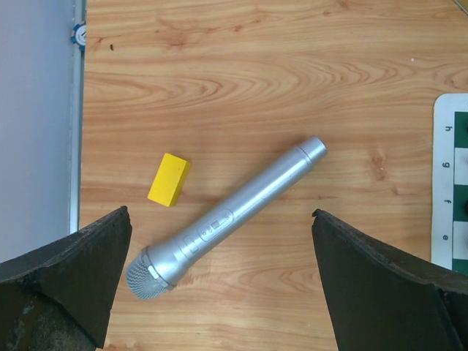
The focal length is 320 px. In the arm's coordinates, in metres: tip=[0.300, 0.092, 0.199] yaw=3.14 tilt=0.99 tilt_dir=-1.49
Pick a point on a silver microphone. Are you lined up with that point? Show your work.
Silver microphone: at (163, 261)
Where the gripper would land if lowered vertically: (241, 212)
Error right in the image ~ -0.072 m
Error up in the image ~ -0.046 m
Image right, in the arm's axes = (cos(yaw), sin(yaw)) = (cos(3.14), sin(3.14)) = (-1.000, 0.002)
Image up, in the arm's axes = (-sin(yaw), cos(yaw)) = (-0.002, -1.000)
Move = error right * image right + error up * image up = -0.072 * (-1.000, 0.002) + (-0.046) * (-0.002, -1.000) = (0.072, 0.046) m
Target = tip + move = (0.300, 0.092) + (0.072, 0.046) = (0.372, 0.138) m
Length of the move = sqrt(0.072**2 + 0.046**2) = 0.085 m
Lined up (within 0.02 m)? 0.085 >= 0.02, so no
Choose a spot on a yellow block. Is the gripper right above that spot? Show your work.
Yellow block: at (174, 167)
Where the gripper would land if lowered vertically: (241, 212)
Error right in the image ~ -0.067 m
Error up in the image ~ 0.044 m
Image right, in the arm's axes = (cos(yaw), sin(yaw)) = (cos(3.14), sin(3.14)) = (-1.000, 0.002)
Image up, in the arm's axes = (-sin(yaw), cos(yaw)) = (-0.002, -1.000)
Move = error right * image right + error up * image up = -0.067 * (-1.000, 0.002) + 0.044 * (-0.002, -1.000) = (0.067, -0.044) m
Target = tip + move = (0.300, 0.092) + (0.067, -0.044) = (0.367, 0.048) m
Length of the move = sqrt(0.067**2 + (-0.044)**2) = 0.080 m
Lined up (within 0.02 m)? 0.080 >= 0.02, so no
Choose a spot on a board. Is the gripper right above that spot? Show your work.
Board: at (461, 184)
Where the gripper would land if lowered vertically: (241, 212)
Error right in the image ~ 0.219 m
Error up in the image ~ 0.030 m
Image right, in the arm's axes = (cos(yaw), sin(yaw)) = (cos(3.14), sin(3.14)) = (-1.000, 0.002)
Image up, in the arm's axes = (-sin(yaw), cos(yaw)) = (-0.002, -1.000)
Move = error right * image right + error up * image up = 0.219 * (-1.000, 0.002) + 0.030 * (-0.002, -1.000) = (-0.219, -0.030) m
Target = tip + move = (0.300, 0.092) + (-0.219, -0.030) = (0.081, 0.062) m
Length of the move = sqrt((-0.219)**2 + (-0.030)**2) = 0.221 m
Lined up (within 0.02 m)? 0.221 >= 0.02, so no
